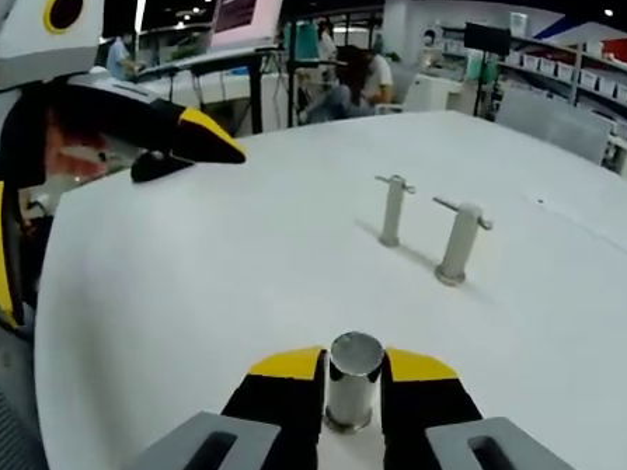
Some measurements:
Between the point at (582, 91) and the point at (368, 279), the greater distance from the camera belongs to the point at (582, 91).
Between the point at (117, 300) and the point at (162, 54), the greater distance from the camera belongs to the point at (162, 54).
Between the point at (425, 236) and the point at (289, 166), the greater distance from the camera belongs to the point at (289, 166).
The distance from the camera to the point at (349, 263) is 0.241m.
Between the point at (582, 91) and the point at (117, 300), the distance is 5.298m.
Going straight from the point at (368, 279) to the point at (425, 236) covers 0.088m.
